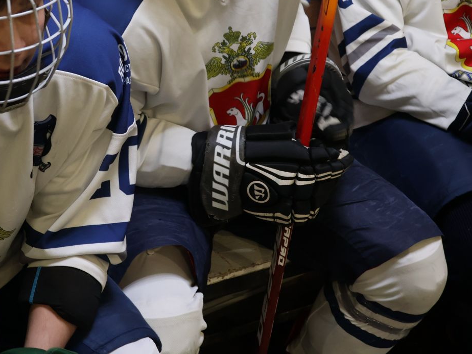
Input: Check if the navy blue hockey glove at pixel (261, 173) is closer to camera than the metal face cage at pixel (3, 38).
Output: no
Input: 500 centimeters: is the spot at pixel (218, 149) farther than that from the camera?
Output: no
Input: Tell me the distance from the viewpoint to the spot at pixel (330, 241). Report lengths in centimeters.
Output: 210.9 centimeters
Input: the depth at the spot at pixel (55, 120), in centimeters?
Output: 178.3 centimeters
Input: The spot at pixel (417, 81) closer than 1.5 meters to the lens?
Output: no
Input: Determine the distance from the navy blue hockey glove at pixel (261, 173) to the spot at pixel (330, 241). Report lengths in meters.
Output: 0.196 meters
